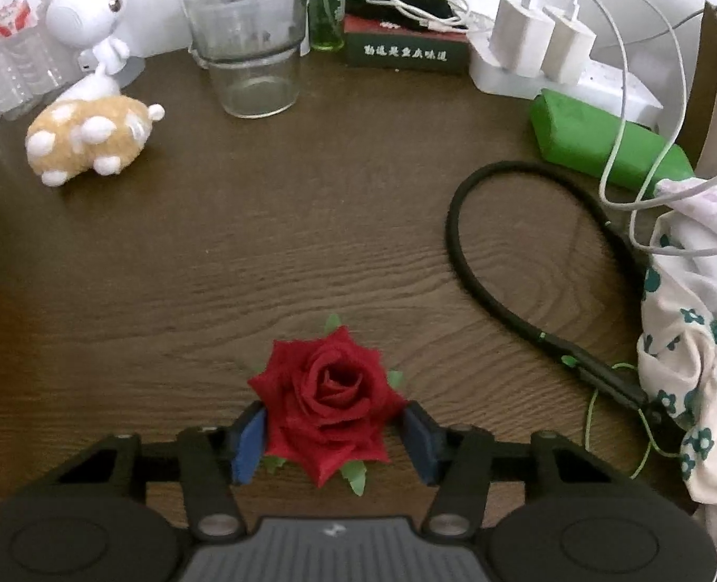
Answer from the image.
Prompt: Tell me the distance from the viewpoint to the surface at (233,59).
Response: 21.5 centimeters.

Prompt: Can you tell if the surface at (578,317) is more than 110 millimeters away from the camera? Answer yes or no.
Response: Yes.

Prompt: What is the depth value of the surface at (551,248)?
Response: 22.0 centimeters.

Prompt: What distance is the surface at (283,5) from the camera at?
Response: 19.2 centimeters.

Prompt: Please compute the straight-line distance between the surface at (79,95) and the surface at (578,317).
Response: 38.2 centimeters.

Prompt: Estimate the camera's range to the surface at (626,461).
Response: 15.9 centimeters.

